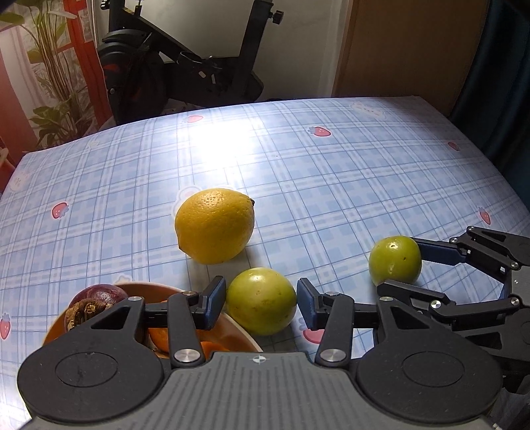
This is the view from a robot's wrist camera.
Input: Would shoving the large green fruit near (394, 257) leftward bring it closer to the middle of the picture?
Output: Yes.
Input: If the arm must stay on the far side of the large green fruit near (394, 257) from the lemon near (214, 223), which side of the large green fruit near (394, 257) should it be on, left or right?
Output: Right.
